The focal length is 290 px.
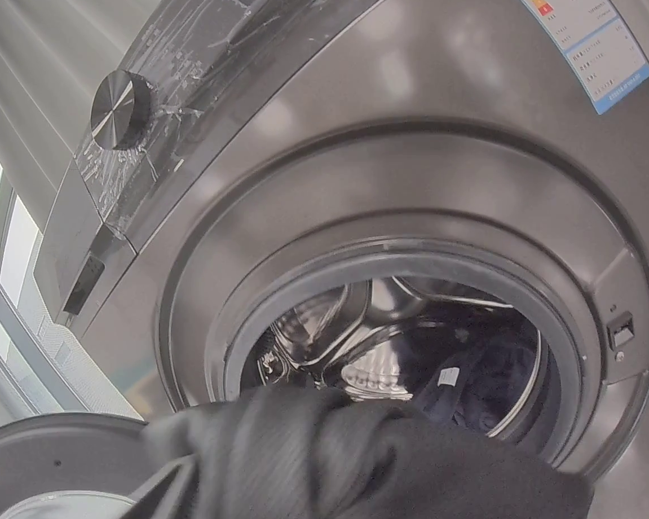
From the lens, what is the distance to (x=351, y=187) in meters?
0.18

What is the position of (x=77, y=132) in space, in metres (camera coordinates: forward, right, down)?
(0.702, -0.756, -0.455)

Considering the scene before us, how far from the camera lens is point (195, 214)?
19.2cm

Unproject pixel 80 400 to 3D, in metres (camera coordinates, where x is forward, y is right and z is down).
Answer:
(1.702, -1.999, 1.168)

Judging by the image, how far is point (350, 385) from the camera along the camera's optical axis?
1.911 ft

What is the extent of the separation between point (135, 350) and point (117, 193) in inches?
6.61

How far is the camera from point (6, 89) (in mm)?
681

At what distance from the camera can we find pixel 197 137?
0.563 feet

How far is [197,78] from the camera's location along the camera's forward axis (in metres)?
0.15

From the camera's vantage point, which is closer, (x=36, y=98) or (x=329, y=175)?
(x=329, y=175)

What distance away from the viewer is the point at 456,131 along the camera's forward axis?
15.1cm

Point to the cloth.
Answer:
[331,481]

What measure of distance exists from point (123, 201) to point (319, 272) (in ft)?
0.52

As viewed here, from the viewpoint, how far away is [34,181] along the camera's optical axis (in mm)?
794

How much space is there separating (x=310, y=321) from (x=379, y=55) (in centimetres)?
47.0

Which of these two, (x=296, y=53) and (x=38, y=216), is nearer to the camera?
(x=296, y=53)

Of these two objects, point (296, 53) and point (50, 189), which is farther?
point (50, 189)
